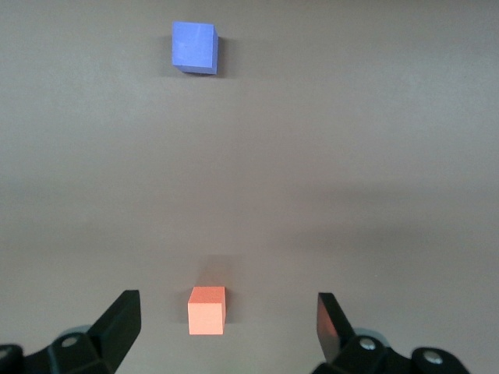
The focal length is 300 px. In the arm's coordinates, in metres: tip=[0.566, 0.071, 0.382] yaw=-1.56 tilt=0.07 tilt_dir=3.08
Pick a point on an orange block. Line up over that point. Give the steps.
Orange block: pixel (207, 301)
Going straight down, the gripper lands at: (244, 182)
Offset right in the picture ≈ -0.069 m
Offset up in the picture ≈ -0.206 m
Picture right, in the arm's axes = (cos(yaw), sin(yaw)) = (cos(-1.56), sin(-1.56)) = (0.011, -1.000)
Picture up, in the arm's axes = (-sin(yaw), cos(yaw)) = (1.000, 0.011)
Move = offset right × picture right + offset up × picture up = -0.069 × (0.011, -1.000) + (-0.206) × (1.000, 0.011) = (-0.207, 0.067) m
Goal = tip + move = (0.566, 0.071) + (-0.207, 0.067) = (0.359, 0.138) m
Distance to move = √((-0.207)² + 0.067²) = 0.218 m
Lined up already (within 0.02 m)? 0.218 ≥ 0.02, so no
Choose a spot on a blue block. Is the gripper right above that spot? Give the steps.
Blue block: pixel (195, 40)
Going straight down, the gripper lands at: (244, 182)
Offset right in the picture ≈ -0.067 m
Offset up in the picture ≈ 0.223 m
Picture right, in the arm's axes = (cos(yaw), sin(yaw)) = (cos(-1.56), sin(-1.56)) = (0.011, -1.000)
Picture up, in the arm's axes = (-sin(yaw), cos(yaw)) = (1.000, 0.011)
Move = offset right × picture right + offset up × picture up = -0.067 × (0.011, -1.000) + 0.223 × (1.000, 0.011) = (0.222, 0.069) m
Goal = tip + move = (0.566, 0.071) + (0.222, 0.069) = (0.788, 0.140) m
Distance to move = √(0.222² + 0.069²) = 0.232 m
Lined up (within 0.02 m)? 0.232 ≥ 0.02, so no
